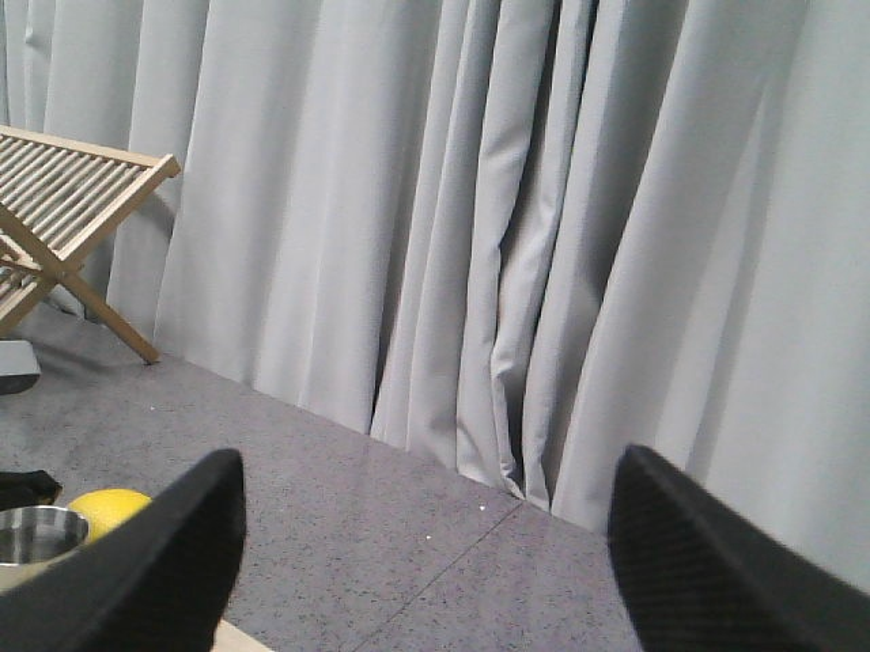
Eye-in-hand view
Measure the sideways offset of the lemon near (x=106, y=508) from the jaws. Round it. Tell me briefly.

8in left, more or less.

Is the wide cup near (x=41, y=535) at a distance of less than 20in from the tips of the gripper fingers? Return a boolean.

True

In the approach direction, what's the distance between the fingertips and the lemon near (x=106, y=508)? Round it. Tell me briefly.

Roughly 10in.

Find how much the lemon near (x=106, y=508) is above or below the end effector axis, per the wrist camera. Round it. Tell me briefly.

Shift 7in down to line up.

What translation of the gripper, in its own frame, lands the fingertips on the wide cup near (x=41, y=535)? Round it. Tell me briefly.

Shift 8in left, 6in down and 8in forward.

